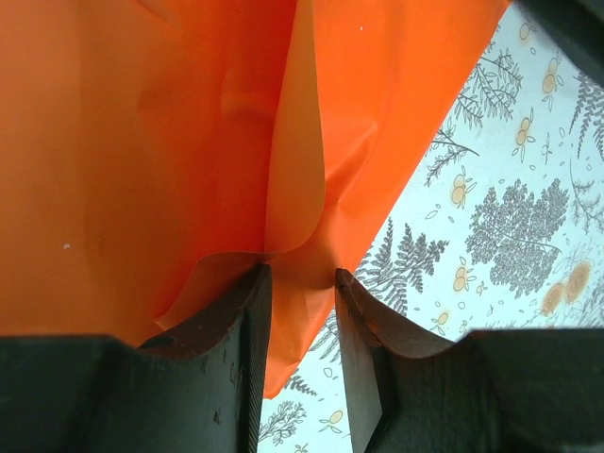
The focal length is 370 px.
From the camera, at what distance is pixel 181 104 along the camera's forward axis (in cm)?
11.6

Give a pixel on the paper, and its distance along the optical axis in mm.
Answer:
[302,284], 152 mm

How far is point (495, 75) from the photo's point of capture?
195mm

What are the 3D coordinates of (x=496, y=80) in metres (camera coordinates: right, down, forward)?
(0.107, -0.079, 0.197)

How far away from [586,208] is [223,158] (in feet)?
1.02

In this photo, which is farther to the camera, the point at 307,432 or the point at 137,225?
the point at 307,432

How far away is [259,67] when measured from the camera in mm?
123

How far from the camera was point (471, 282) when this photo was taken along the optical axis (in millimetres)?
237

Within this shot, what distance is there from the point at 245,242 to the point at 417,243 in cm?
10.3

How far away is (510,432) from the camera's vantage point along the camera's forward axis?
0.105ft

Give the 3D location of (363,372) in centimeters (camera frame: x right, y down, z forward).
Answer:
(1.5, 3.4, 8.6)

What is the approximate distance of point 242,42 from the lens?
11.9cm

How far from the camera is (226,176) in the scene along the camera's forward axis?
12.9cm

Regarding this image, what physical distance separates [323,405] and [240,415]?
115 millimetres

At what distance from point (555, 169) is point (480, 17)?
141 mm

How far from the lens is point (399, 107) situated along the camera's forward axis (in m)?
0.16

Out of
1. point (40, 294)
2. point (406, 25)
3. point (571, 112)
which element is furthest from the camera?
point (571, 112)

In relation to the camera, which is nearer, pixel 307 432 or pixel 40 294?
pixel 40 294
